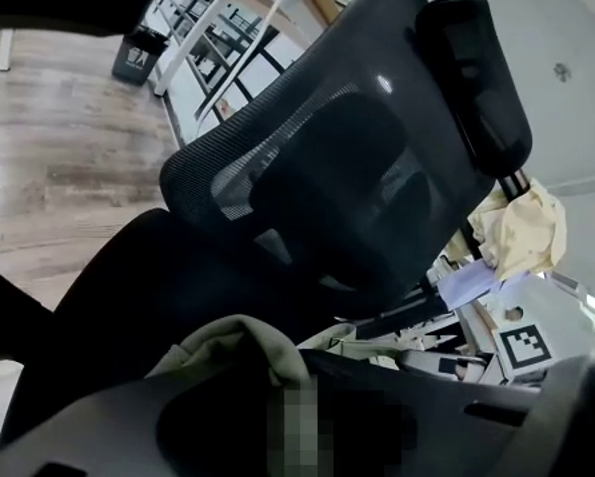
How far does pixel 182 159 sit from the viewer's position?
0.20 m

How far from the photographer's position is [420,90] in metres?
0.25

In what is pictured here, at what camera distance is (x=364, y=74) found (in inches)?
8.29

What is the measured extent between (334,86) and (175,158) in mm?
199

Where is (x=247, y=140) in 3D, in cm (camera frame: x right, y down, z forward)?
(-5.1, -10.3, 19.6)

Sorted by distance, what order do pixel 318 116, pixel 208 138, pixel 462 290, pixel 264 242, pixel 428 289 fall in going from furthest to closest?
pixel 428 289 > pixel 462 290 > pixel 264 242 > pixel 318 116 > pixel 208 138

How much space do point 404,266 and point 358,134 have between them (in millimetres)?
252

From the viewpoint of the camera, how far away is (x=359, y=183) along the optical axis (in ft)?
0.89

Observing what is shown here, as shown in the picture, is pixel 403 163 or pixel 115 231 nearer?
pixel 403 163

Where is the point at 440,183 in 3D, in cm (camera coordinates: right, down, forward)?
(26.3, -10.2, 32.4)

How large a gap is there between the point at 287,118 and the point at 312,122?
32 millimetres

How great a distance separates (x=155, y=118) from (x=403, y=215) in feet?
3.93

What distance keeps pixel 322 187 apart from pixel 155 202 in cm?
67.7

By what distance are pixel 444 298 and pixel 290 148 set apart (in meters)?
0.53

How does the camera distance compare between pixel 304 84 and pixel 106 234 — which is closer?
pixel 304 84

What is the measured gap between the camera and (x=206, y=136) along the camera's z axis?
0.605 ft

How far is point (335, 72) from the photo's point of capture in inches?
7.77

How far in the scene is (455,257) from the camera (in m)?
0.53

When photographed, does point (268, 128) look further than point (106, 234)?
No

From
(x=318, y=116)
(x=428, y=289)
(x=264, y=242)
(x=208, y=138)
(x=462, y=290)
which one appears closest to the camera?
(x=208, y=138)

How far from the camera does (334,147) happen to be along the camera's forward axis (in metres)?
0.24

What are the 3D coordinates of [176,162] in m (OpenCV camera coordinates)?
(-0.134, -0.087, 0.197)

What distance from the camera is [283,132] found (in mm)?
205
